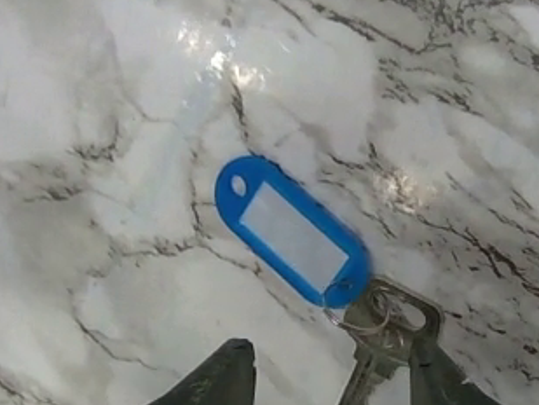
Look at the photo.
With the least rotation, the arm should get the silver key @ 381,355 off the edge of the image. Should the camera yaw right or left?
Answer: left
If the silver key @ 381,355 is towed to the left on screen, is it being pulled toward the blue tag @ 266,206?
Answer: yes
